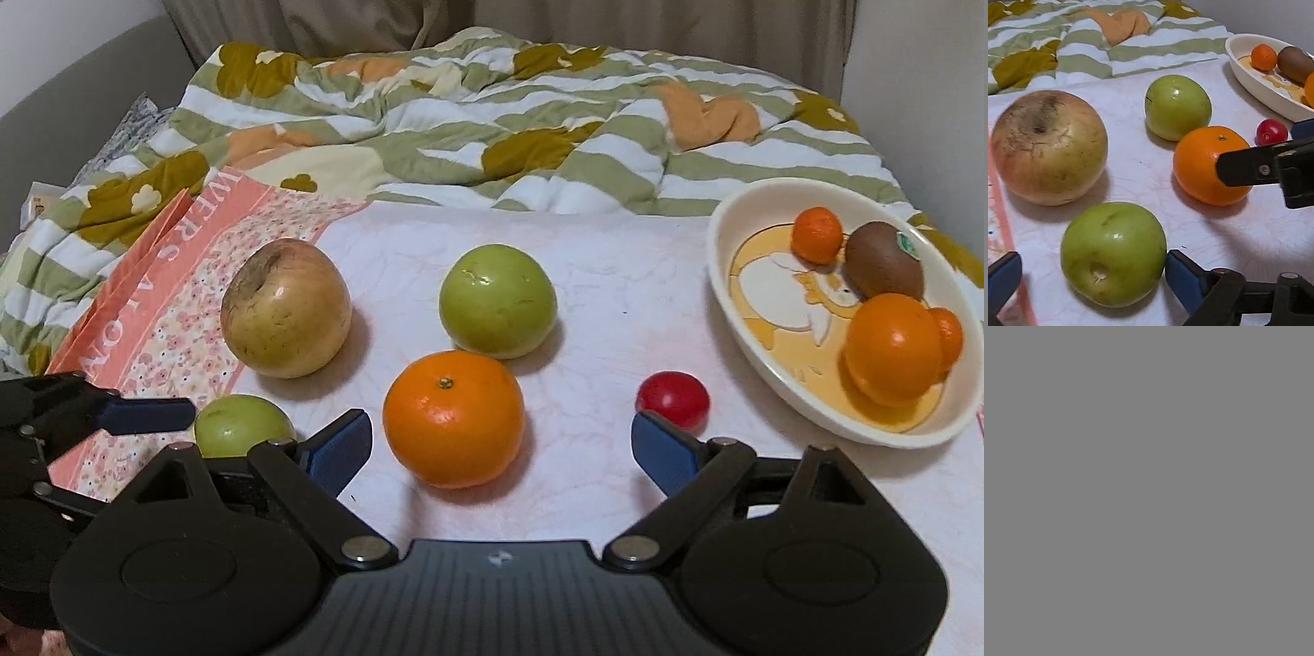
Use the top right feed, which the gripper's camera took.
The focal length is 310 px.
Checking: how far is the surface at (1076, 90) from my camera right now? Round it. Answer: Depth: 12 in.
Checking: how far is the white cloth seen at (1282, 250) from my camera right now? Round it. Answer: Depth: 8 in.
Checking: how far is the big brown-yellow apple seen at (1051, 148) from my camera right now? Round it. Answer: Depth: 6 in.
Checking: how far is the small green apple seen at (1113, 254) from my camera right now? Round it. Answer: Depth: 5 in.
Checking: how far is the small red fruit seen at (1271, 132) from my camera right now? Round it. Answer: Depth: 10 in.
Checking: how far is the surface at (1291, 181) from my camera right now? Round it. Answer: Depth: 5 in.
